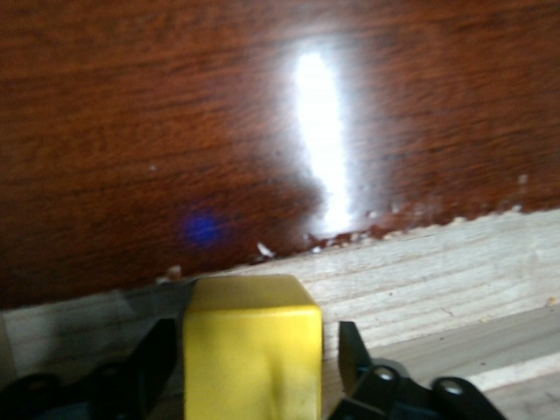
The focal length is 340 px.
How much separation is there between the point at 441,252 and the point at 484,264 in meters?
0.028

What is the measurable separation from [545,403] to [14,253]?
0.191m

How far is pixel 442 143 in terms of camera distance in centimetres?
8.5

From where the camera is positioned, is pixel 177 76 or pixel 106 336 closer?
pixel 177 76

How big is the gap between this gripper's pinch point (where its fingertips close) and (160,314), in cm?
4.9

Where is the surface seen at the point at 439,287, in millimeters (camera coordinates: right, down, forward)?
(87, 42, 186)

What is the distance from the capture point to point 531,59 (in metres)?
0.090

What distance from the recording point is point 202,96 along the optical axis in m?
0.075

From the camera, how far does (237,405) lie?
0.108 m

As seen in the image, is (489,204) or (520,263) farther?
(520,263)

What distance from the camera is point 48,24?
0.070m

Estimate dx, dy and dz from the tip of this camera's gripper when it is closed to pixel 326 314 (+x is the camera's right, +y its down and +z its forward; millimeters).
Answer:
(34, -6, 12)

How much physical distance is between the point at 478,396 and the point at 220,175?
0.096m

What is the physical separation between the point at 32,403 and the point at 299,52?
0.390 feet

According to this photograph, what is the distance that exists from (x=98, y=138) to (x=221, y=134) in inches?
1.03

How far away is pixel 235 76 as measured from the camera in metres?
0.076

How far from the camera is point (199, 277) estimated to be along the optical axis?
0.489 ft

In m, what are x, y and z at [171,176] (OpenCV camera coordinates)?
(-0.024, -0.008, 0.075)

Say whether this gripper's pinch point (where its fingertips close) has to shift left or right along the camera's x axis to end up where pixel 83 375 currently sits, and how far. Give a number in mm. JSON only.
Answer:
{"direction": "left", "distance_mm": 84}

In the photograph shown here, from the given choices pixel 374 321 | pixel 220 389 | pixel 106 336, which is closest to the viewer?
pixel 220 389

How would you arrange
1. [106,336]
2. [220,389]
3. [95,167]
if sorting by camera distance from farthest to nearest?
[106,336] > [220,389] > [95,167]

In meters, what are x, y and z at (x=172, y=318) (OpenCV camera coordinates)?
(-0.053, 0.052, 0.164)

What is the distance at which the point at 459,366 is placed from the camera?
0.519 ft

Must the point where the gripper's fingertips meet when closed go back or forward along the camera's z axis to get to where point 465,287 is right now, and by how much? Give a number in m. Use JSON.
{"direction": "forward", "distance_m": 0.025}

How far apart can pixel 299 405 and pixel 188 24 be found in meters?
0.116

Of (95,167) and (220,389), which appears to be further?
(220,389)

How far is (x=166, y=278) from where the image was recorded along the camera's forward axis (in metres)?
0.076
